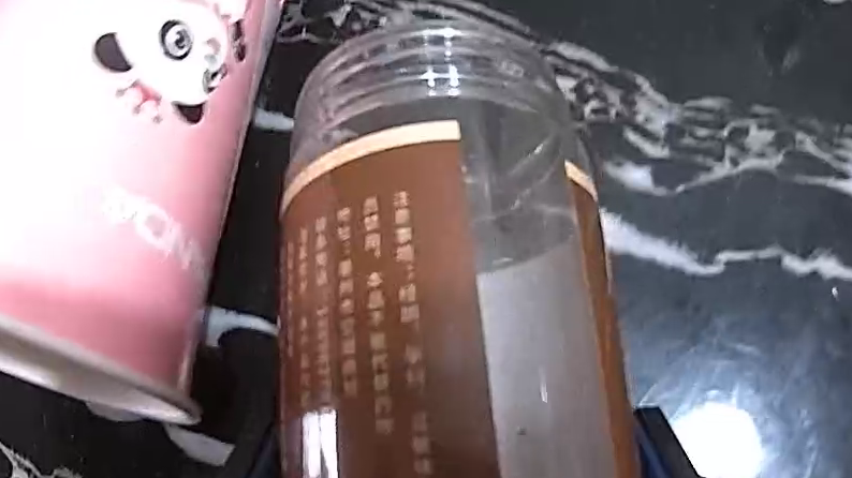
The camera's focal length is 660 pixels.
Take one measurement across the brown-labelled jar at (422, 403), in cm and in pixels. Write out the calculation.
Physical span ≈ 5.2 cm
Endpoints: (278, 413), (626, 390)
Span in the image = √((626 - 278)² + (413 - 390)²) = 349 px
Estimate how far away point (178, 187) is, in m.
0.113
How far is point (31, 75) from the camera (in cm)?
9.9
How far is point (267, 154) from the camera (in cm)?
17.1
